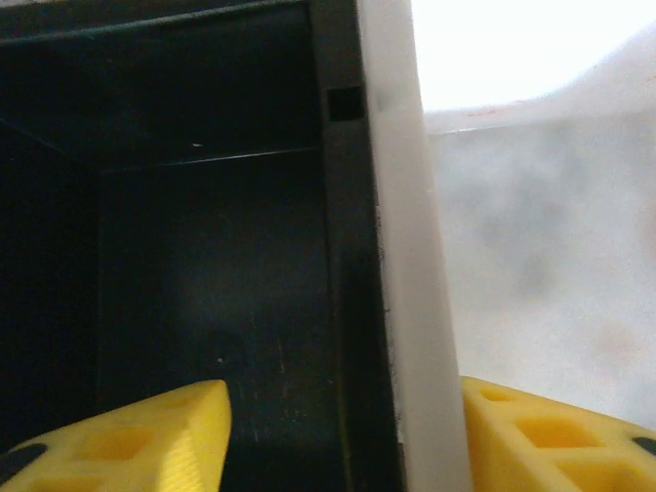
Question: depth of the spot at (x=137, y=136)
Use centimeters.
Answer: Approximately 14.4 centimeters.

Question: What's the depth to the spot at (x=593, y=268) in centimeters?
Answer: I'd say 14.4 centimeters.

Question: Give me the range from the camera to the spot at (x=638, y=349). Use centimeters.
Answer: 13.9 centimeters.

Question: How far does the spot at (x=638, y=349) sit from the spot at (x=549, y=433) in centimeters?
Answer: They're about 9.6 centimeters apart.

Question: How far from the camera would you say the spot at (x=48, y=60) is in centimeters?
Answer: Roughly 10.6 centimeters from the viewpoint.

